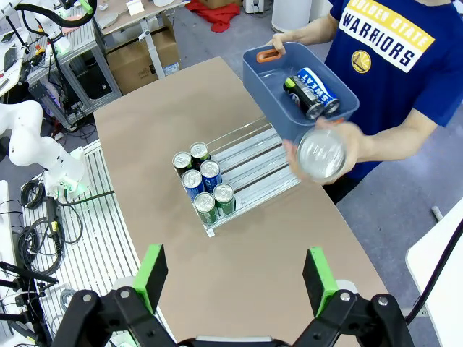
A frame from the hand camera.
[request] Which of the blue can @ <306, 75> or the green can @ <224, 193> would come nearer the other if slid rightward in the camera's view?
[reply] the green can
[request] Is the strip of image to the left of the blue can @ <306, 75> narrower than the strip to its right?
[reply] no
[request] Printing this photo line by line beginning at the top, would the blue can @ <306, 75> start printing later than the green can @ <224, 193>?
[reply] no
